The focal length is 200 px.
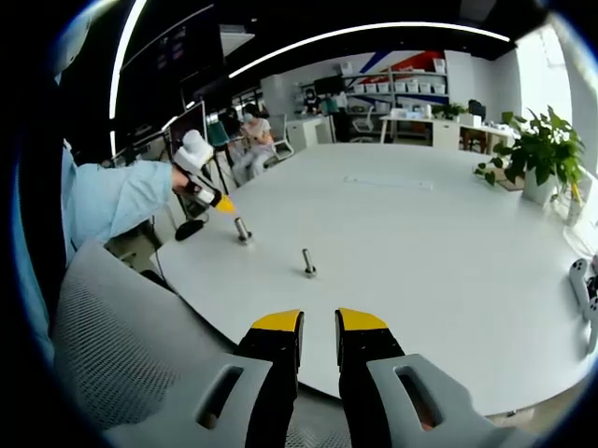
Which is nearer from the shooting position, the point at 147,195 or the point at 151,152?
the point at 147,195

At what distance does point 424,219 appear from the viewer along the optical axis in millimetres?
410

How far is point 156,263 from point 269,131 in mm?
2373

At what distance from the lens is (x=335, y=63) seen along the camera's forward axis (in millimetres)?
4348

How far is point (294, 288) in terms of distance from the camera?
32.4 centimetres

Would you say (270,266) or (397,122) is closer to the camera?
(270,266)

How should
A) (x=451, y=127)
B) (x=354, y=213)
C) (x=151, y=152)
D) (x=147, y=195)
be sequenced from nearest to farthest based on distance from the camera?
(x=147, y=195) < (x=354, y=213) < (x=451, y=127) < (x=151, y=152)

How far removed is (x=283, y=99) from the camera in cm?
540.3

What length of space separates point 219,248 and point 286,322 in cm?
43.3

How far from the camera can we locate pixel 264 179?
84.3 cm

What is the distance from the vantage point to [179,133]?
740 mm

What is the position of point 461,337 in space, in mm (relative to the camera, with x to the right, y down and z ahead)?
(207, 160, 179)

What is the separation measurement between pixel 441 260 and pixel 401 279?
94mm

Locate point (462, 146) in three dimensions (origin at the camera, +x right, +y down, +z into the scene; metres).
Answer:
(2.525, -1.283, 2.401)

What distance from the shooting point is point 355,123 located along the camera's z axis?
4.058 metres

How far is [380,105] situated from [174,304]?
561.7 centimetres

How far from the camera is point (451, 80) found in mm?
2909
